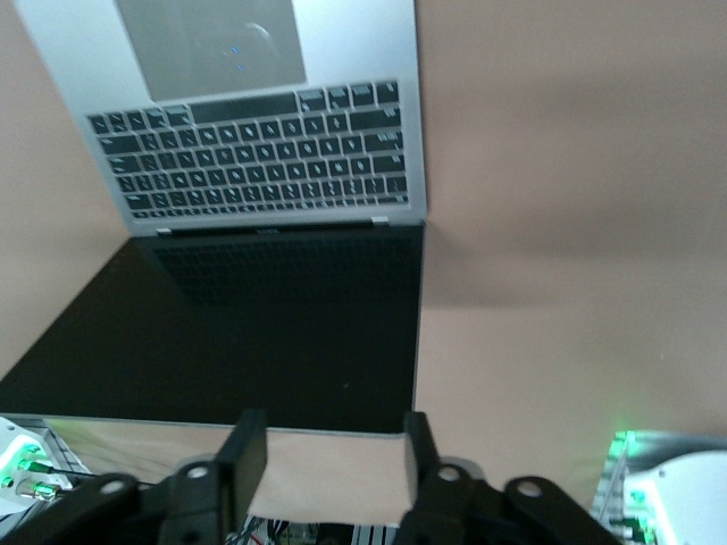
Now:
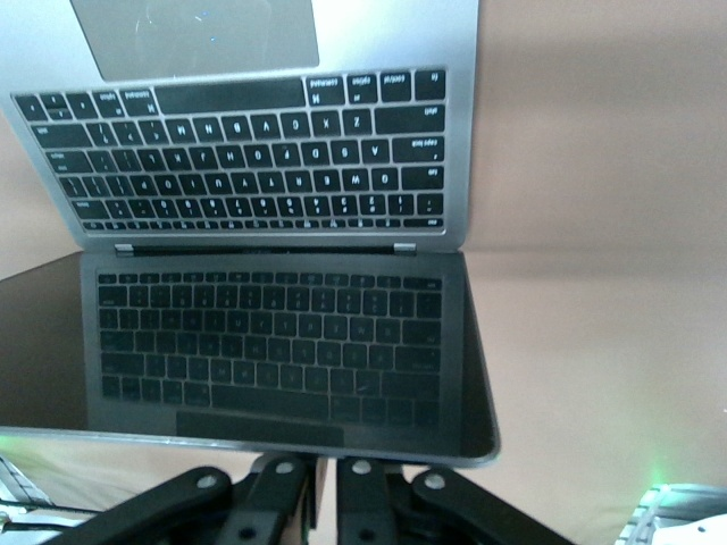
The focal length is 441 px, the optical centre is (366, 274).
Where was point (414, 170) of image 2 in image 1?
[382, 159]
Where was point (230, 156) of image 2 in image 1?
[244, 154]
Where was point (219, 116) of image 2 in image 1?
[236, 124]
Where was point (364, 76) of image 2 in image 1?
[338, 88]
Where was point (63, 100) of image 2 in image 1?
[121, 117]
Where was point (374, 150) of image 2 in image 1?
[351, 144]
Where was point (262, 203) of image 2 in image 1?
[270, 190]
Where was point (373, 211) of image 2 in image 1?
[353, 192]
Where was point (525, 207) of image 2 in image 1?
[471, 184]
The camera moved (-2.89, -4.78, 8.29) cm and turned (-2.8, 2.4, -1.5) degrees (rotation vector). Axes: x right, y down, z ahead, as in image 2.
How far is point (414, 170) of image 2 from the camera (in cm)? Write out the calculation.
In image 1: (382, 159)
Lens distortion: small
Corrected for the turn = (382, 159) rotated by (2.8, -2.4, 1.5) degrees = (367, 136)
Parallax in x = 367 − 414 = -47 px
Pixels from centre = 367 − 366 = 1 px
Depth = (focal length × move right − pixels from centre × move ahead) / parallax = (441 × (-2.89) − 1 × 8.29) / (-47) = (-1274.49 − 8.29) / (-47) = -1282.78 / (-47) = 27.3 cm
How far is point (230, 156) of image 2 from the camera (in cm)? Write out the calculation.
In image 1: (244, 154)
Lens distortion: small
Corrected for the turn = (244, 154) rotated by (2.8, -2.4, 1.5) degrees = (225, 125)
Parallax in y = 125 − 156 = -31 px
Pixels from centre = 125 − 274 = -149 px
Depth = (focal length × move down − pixels from centre × move ahead) / parallax = (441 × (-4.78) − (-149) × 8.29) / (-31) = (-2107.98 − (-1235.21)) / (-31) = -872.77 / (-31) = 28.2 cm
